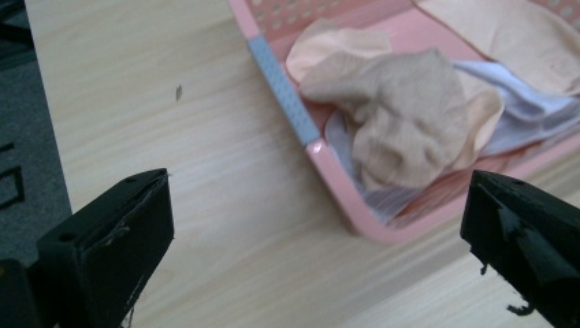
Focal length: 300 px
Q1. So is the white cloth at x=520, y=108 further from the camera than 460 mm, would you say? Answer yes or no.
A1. No.

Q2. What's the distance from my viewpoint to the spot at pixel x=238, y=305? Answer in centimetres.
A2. 21.2 cm.

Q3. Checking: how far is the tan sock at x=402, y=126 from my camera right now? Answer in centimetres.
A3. 19.6 cm.

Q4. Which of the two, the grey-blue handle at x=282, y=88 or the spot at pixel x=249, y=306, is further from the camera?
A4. The spot at pixel x=249, y=306.

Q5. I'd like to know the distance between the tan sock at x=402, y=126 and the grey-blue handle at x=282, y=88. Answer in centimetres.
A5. 8.5 cm.

